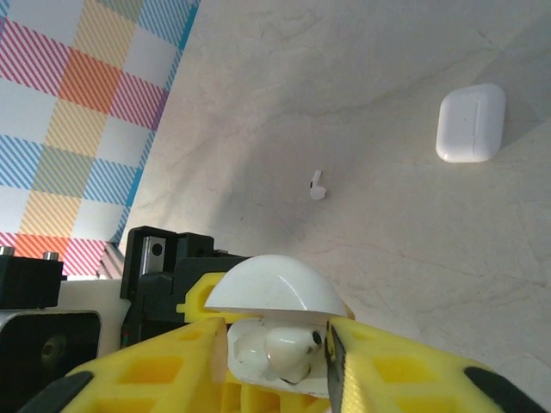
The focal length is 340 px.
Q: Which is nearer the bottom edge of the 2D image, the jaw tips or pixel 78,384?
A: Pixel 78,384 is closer to the bottom edge than the jaw tips.
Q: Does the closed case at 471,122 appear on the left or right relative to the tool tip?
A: Right, that's it.
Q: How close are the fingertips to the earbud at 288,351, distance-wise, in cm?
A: The fingertips are 0.7 cm from the earbud at 288,351.
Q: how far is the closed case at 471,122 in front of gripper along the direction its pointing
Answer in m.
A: About 0.185 m along the axis.
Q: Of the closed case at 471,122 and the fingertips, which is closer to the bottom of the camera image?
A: The fingertips are nearer the bottom of the camera image than the closed case at 471,122.
